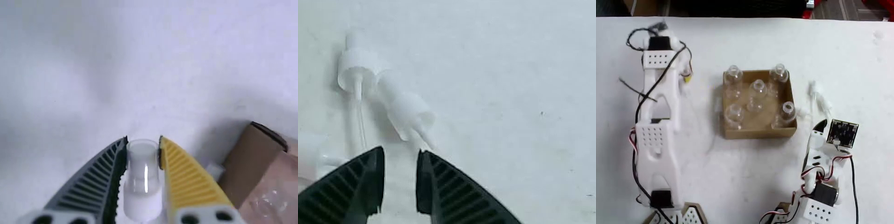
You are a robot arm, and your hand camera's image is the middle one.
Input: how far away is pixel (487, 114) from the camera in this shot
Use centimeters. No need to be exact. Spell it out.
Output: twenty-seven centimetres
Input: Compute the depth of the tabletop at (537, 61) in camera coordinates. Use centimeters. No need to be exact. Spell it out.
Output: thirty centimetres
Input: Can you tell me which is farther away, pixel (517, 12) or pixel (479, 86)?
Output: pixel (517, 12)
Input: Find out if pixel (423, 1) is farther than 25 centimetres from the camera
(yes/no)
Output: yes
